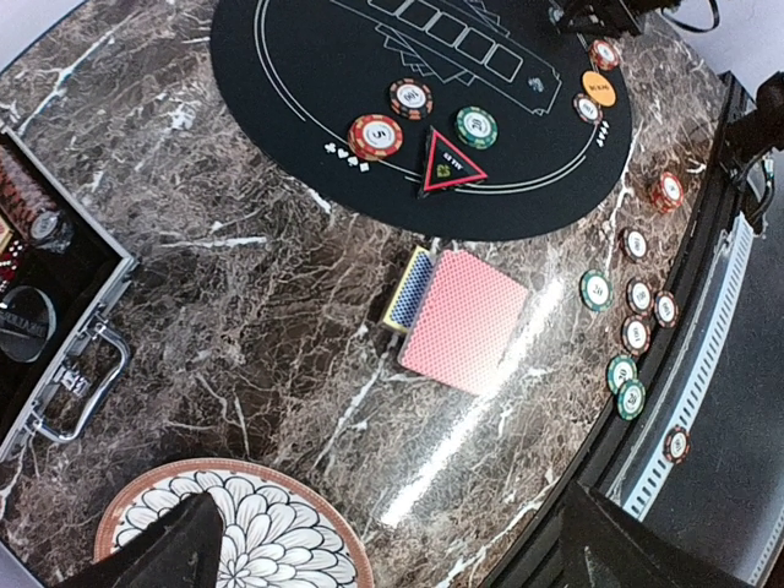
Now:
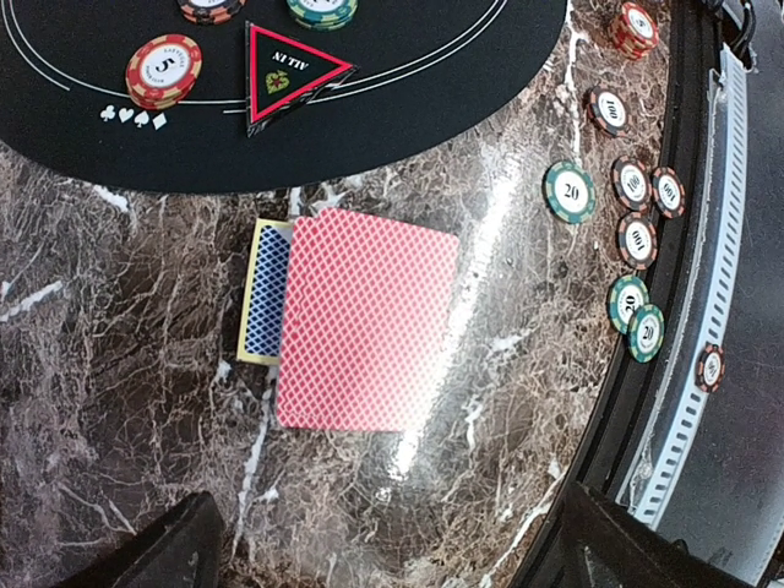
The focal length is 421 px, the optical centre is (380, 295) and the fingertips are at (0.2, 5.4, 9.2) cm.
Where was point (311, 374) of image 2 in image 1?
[430, 339]
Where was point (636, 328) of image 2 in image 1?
[624, 392]
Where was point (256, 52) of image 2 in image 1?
[435, 148]
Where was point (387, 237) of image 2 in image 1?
[494, 279]
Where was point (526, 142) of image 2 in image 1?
[576, 252]
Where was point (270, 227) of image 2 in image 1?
[423, 252]
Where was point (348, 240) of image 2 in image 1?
[470, 273]
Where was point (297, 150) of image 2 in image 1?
[443, 215]
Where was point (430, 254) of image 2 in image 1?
[514, 297]
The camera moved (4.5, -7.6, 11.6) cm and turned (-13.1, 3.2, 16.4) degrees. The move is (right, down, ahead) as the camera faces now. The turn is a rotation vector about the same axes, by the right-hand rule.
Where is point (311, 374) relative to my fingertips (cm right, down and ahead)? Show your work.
In image 1: (430, 339)
Lens distortion: small
Without the rotation = (430, 339) rotated by (13.1, -3.2, -16.4) degrees = (403, 231)
Disparity in y = 231 - 374 = -143 px
Pixels from centre = 231 - 295 = -64 px
Depth = (focal length * move down - pixels from centre * move ahead) / disparity = (421 * (-7.6) - (-64) * 11.6) / (-143) = (-3199.6 - (-742.4)) / (-143) = -2457.2 / (-143) = 17.2 cm
Right of the camera = (x - centre x) * depth / focal length = (311 - 380) * 17.2 / 421 = -2.8 cm
Down from the camera = (y - centre y) * depth / focal length = (374 - 295) * 17.2 / 421 = 3.2 cm
Offset = (right, down, depth) - fingertips = (-2.8, 3.2, 17.2) - (0.2, 5.4, 9.2) = (-3.0, -2.2, 8.0) cm
Between the fingers? no
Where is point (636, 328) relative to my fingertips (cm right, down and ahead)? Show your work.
In image 1: (624, 392)
Lens distortion: large, but it mostly cancels out here
Without the rotation = (624, 392) rotated by (13.1, -3.2, -16.4) degrees = (595, 228)
Disparity in y = 228 - 328 = -100 px
Pixels from centre = 228 - 295 = -67 px
Depth = (focal length * move down - pixels from centre * move ahead) / disparity = (421 * (-7.6) - (-67) * 11.6) / (-100) = (-3199.6 - (-777.2)) / (-100) = -2422.4 / (-100) = 24.2 cm
Right of the camera: about 16.9 cm
Down from the camera: about 2.2 cm
Offset = (right, down, depth) - fingertips = (16.9, 2.2, 24.2) - (0.2, 5.4, 9.2) = (16.7, -3.2, 15.0) cm
Between the fingers? no
